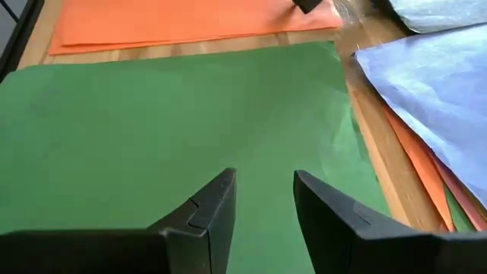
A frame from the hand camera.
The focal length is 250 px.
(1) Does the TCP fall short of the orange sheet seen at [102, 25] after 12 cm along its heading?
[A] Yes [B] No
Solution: A
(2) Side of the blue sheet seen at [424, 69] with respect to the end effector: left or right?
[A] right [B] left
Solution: A
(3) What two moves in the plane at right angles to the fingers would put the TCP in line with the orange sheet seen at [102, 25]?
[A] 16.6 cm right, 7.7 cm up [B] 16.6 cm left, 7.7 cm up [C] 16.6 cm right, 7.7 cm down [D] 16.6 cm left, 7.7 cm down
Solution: B
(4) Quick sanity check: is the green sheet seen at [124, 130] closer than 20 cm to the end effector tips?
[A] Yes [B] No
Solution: A
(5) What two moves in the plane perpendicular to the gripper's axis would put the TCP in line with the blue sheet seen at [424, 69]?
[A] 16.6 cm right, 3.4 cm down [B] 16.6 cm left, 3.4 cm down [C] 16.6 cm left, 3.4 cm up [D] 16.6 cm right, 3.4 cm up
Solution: D
